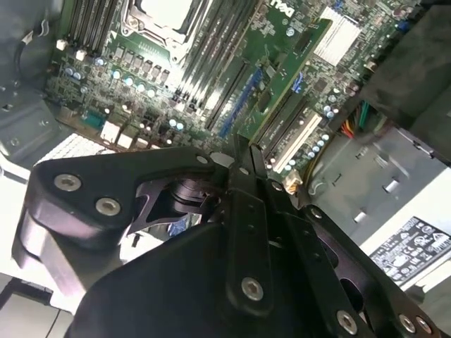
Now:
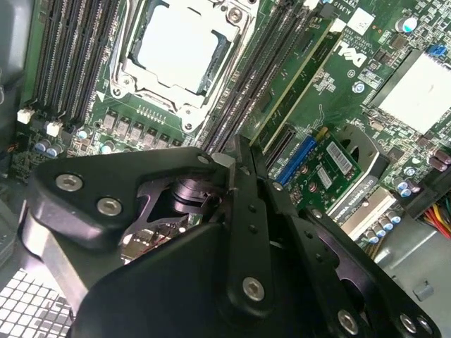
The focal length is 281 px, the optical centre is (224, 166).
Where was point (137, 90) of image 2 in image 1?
[139, 29]
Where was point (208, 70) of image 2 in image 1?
[187, 16]
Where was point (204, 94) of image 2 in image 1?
[185, 33]
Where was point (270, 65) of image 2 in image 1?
[229, 14]
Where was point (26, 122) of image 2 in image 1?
[62, 49]
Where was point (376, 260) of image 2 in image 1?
[314, 172]
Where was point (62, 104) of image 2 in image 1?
[86, 39]
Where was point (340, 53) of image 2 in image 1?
[276, 7]
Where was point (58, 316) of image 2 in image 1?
hidden
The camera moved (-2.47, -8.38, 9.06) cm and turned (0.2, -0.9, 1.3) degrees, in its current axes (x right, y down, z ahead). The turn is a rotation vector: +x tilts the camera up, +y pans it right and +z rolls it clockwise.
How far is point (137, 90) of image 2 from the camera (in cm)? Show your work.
Match in image 1: (139, 29)
Lens distortion: small
Corrected for the turn = (139, 29) rotated by (-0.2, 0.9, -1.3) degrees = (141, 33)
Shift in y = 33 − 90 = -57 px
Pixels from centre = 33 − 166 = -133 px
Depth = (focal length × move down − pixels from centre × move ahead) ÷ shift = (281 × (-8.38) − (-133) × 9.06) ÷ (-57) = (-2354.78 − (-1204.98)) ÷ (-57) = -1149.8 ÷ (-57) = 20.2 cm
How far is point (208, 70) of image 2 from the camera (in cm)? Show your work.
Match in image 1: (187, 16)
Lens distortion: small
Corrected for the turn = (187, 16) rotated by (-0.2, 0.9, -1.3) degrees = (188, 18)
Shift in y = 18 − 70 = -52 px
Pixels from centre = 18 − 166 = -148 px
Depth = (focal length × move down − pixels from centre × move ahead) ÷ shift = (281 × (-8.38) − (-148) × 9.06) ÷ (-52) = (-2354.78 − (-1340.88)) ÷ (-52) = -1013.9 ÷ (-52) = 19.5 cm
